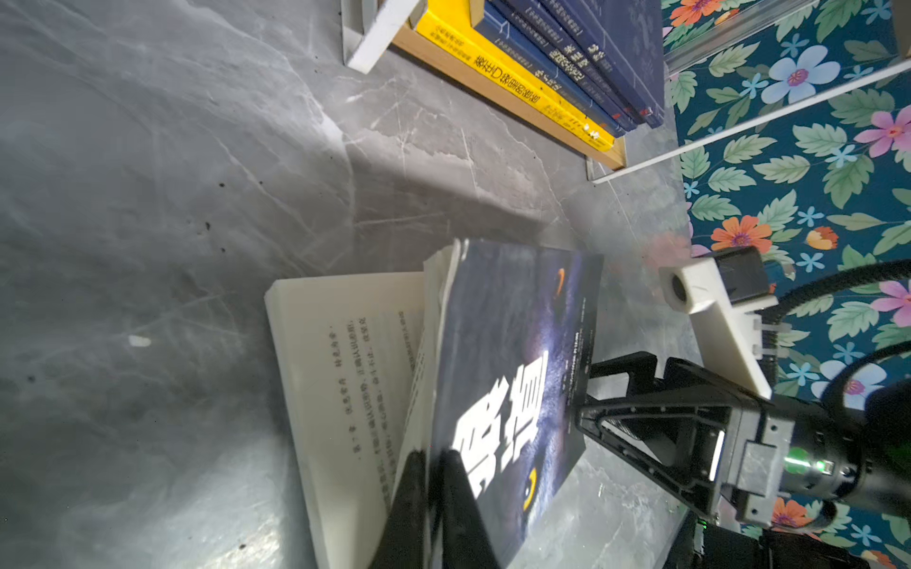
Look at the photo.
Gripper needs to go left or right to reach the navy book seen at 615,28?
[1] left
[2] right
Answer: [2]
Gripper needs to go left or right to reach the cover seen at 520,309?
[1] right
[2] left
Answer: [1]
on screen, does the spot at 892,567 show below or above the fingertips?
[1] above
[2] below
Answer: [2]
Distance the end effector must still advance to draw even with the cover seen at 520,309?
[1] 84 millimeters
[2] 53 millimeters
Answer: [2]
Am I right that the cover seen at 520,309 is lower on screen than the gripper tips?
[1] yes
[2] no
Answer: [2]
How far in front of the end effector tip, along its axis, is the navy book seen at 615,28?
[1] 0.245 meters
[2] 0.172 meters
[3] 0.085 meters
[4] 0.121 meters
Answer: [2]
